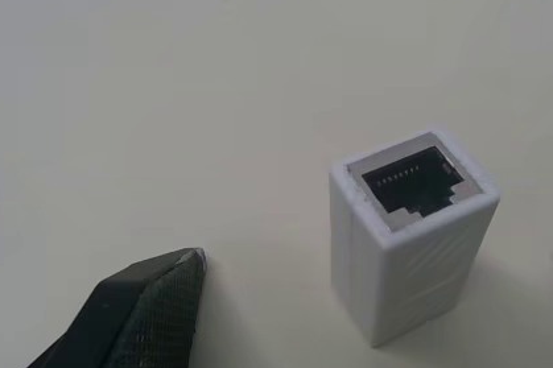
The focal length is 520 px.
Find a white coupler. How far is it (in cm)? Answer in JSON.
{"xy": [411, 231], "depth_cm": 7.2}
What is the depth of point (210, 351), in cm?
9.3
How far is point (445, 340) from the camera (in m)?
0.10
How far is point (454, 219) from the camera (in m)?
0.07
